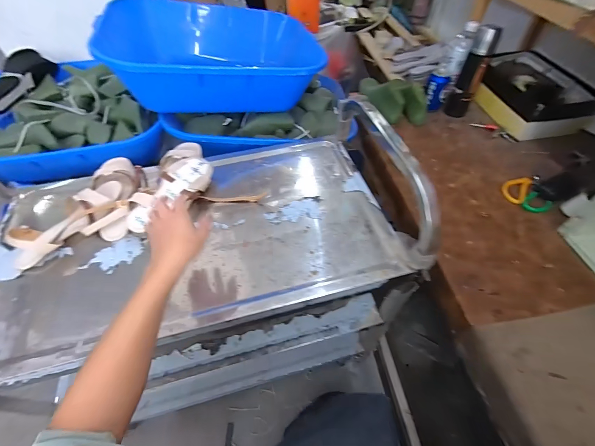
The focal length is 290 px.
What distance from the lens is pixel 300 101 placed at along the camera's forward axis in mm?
975

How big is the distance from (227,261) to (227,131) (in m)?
0.489

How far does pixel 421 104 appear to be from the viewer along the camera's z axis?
867 mm

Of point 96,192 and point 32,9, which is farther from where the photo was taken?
point 32,9

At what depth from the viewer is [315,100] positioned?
96.2 cm

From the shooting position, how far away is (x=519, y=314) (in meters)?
0.501

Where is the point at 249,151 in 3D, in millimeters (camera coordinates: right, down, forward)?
(-133, -195, 791)

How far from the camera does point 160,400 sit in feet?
2.839

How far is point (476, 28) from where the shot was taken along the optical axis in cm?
83.7

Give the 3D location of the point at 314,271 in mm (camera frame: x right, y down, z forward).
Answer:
(32, 93, 544)

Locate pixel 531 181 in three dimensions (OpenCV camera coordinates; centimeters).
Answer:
(60.1, -10.6, 74.0)

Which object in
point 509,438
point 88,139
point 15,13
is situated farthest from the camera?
point 15,13

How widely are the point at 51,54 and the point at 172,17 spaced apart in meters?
0.511

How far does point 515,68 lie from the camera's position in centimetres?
101.7

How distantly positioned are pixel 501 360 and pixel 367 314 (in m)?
0.334

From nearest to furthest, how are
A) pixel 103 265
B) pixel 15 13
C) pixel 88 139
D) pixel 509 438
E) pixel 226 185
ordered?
1. pixel 509 438
2. pixel 103 265
3. pixel 226 185
4. pixel 88 139
5. pixel 15 13

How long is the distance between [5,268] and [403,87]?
3.546ft

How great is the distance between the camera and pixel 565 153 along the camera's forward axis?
836 millimetres

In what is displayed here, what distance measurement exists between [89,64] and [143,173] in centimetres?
75.2

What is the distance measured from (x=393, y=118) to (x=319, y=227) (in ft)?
1.649

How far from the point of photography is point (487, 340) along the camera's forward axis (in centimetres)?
48.3

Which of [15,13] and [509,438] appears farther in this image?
[15,13]
